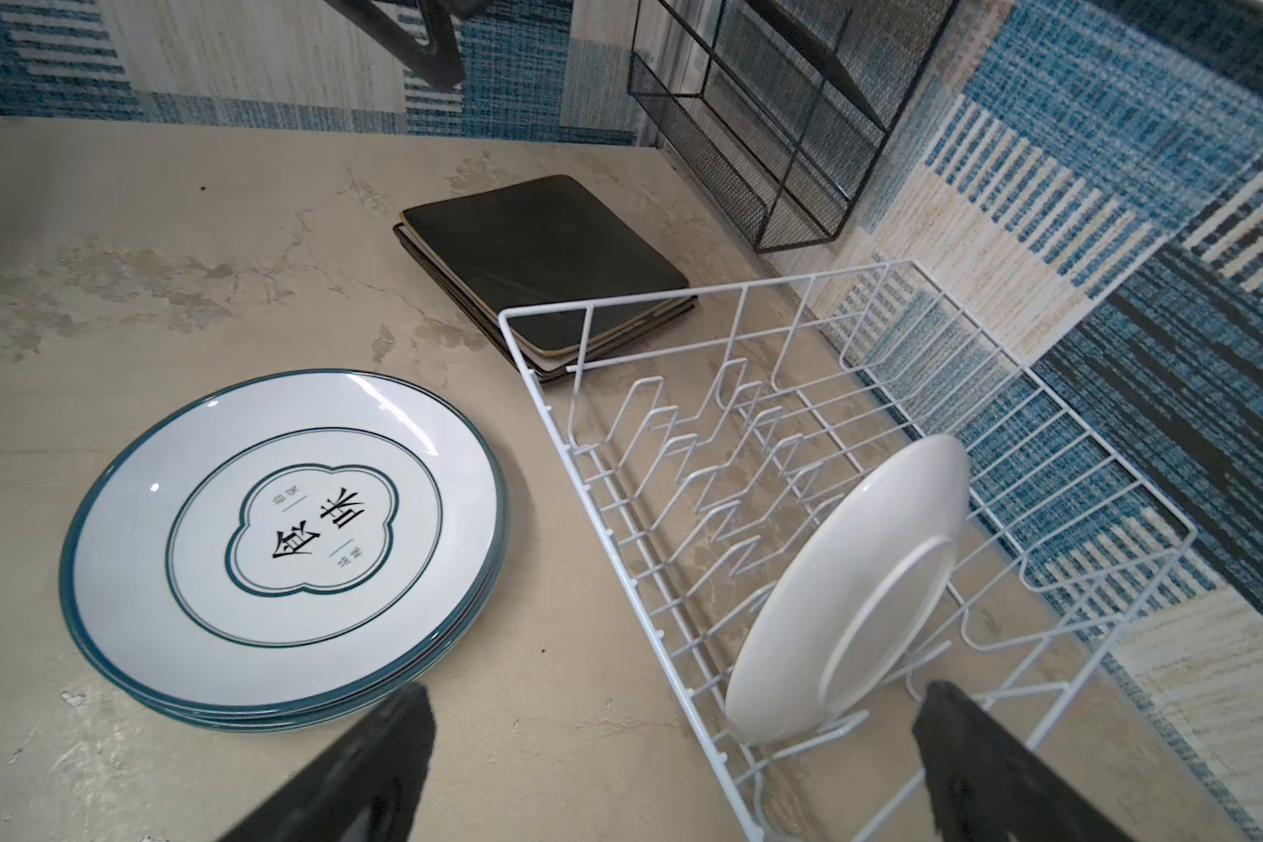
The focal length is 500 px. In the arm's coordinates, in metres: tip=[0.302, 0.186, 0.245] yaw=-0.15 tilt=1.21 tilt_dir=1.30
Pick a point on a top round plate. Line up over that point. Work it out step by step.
Top round plate: pixel (281, 551)
Going straight down, the gripper lands at: (534, 840)
Offset right in the image ≈ -0.168 m
Offset up in the image ≈ 0.122 m
Image right, in the arm's axes = (cos(yaw), sin(yaw)) = (cos(-0.15), sin(-0.15)) = (0.989, -0.149)
Image up, in the arm's axes = (-sin(yaw), cos(yaw)) = (0.149, 0.989)
Move = offset right * image right + offset up * image up = -0.168 * (0.989, -0.149) + 0.122 * (0.149, 0.989) = (-0.148, 0.146) m
Target = tip + move = (0.302, 0.186) + (-0.148, 0.146) = (0.154, 0.332) m
Distance to move = sqrt((-0.148)^2 + 0.146^2) = 0.208 m
Lined up already (within 0.02 m)? 0.208 >= 0.02, so no
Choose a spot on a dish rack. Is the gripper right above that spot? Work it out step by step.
Dish rack: pixel (716, 436)
Going straight down, the gripper lands at: (534, 840)
Offset right in the image ≈ 0.113 m
Offset up in the image ≈ 0.277 m
Image right, in the arm's axes = (cos(yaw), sin(yaw)) = (cos(-0.15), sin(-0.15)) = (0.989, -0.149)
Image up, in the arm's axes = (-sin(yaw), cos(yaw)) = (0.149, 0.989)
Move = offset right * image right + offset up * image up = 0.113 * (0.989, -0.149) + 0.277 * (0.149, 0.989) = (0.153, 0.257) m
Target = tip + move = (0.302, 0.186) + (0.153, 0.257) = (0.455, 0.443) m
Distance to move = sqrt(0.153^2 + 0.257^2) = 0.299 m
Lined up (within 0.02 m)? 0.299 >= 0.02, so no
